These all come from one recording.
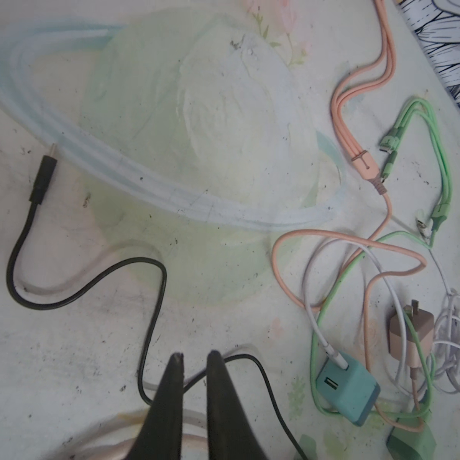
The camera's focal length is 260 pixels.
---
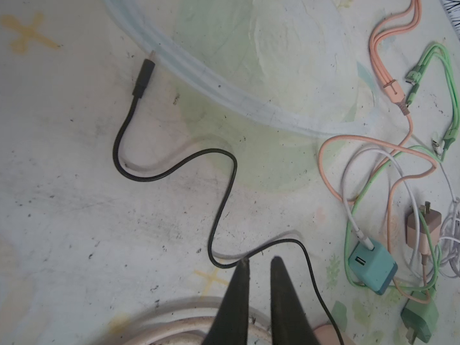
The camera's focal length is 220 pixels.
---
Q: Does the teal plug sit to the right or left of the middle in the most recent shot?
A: right
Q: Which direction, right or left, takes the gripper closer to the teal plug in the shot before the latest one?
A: right
